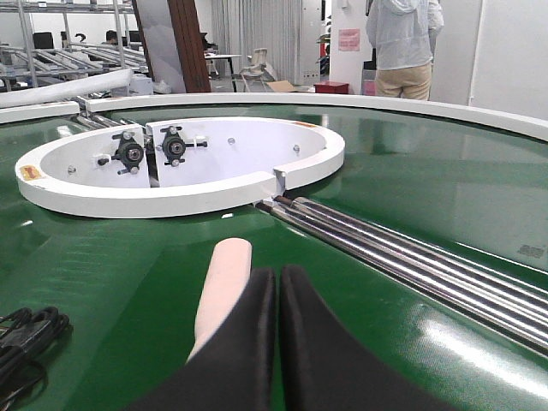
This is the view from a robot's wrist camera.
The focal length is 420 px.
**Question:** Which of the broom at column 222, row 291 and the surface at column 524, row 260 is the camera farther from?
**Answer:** the surface at column 524, row 260

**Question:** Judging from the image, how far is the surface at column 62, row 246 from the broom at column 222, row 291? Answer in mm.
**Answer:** approximately 308 mm

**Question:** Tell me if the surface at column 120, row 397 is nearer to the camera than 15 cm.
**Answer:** nope

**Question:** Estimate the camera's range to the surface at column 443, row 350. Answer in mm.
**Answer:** approximately 358 mm

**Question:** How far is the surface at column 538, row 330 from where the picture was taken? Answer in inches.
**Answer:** approximately 14.9 in

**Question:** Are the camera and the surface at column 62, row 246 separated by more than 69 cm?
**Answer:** nope

